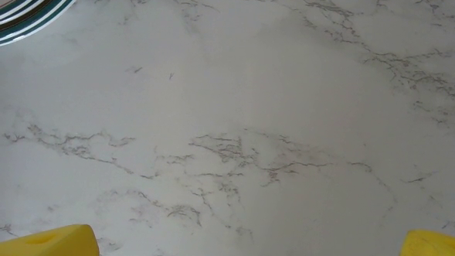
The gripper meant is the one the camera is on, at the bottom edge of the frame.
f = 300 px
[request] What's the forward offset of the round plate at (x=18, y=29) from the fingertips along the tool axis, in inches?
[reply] 5.2 in
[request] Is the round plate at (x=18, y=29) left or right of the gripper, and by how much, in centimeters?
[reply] left: 14.9 cm
